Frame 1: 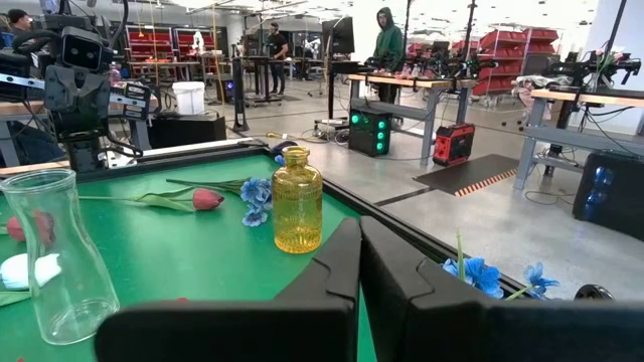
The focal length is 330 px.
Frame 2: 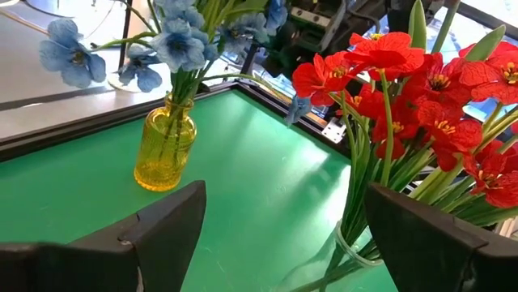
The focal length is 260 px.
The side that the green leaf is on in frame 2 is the right.
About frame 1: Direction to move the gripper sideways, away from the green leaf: right.
